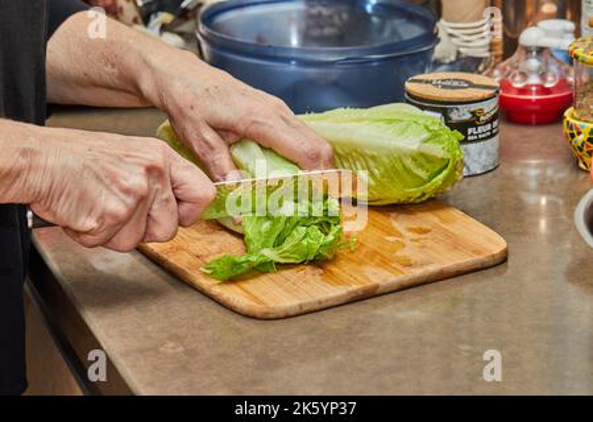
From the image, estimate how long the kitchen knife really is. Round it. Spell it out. One foot.
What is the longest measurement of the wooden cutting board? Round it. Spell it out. One foot.
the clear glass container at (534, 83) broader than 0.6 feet No.
